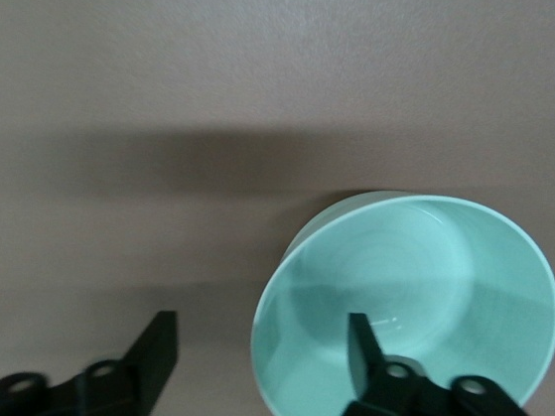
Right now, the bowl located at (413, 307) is 8.3 cm from the gripper tips.
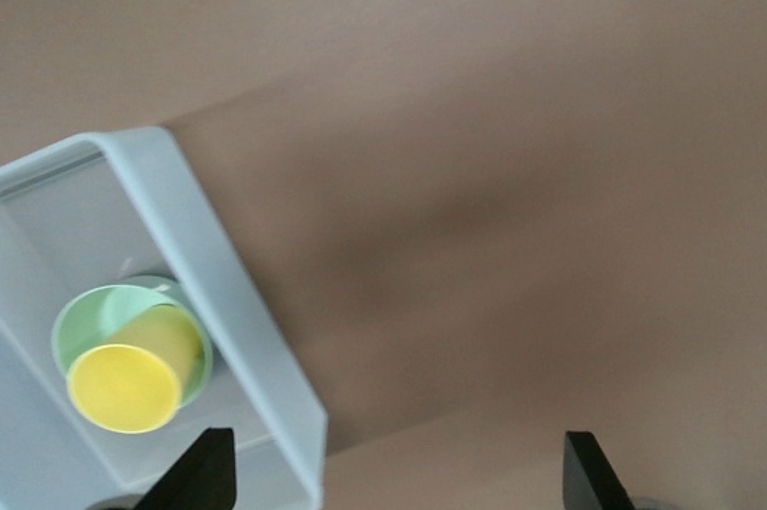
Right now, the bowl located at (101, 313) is 40.2 cm from the gripper tips.
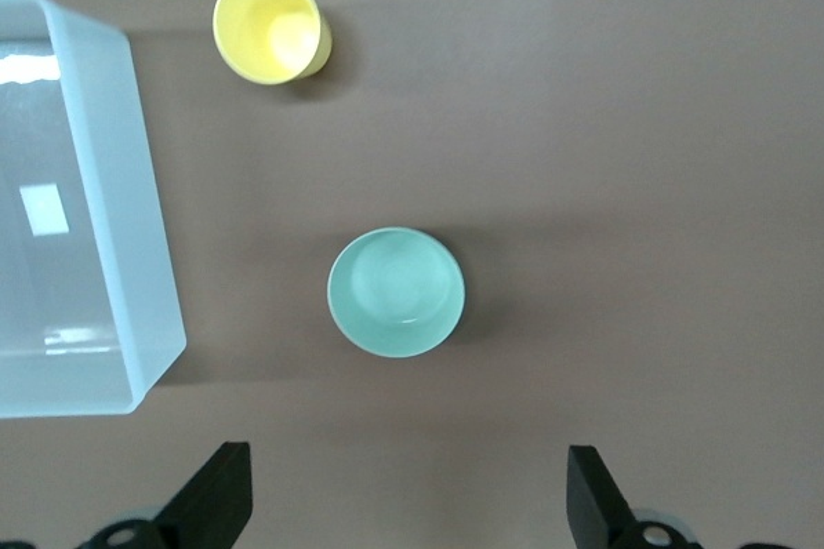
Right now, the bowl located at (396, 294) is 35.8 cm from the gripper tips.
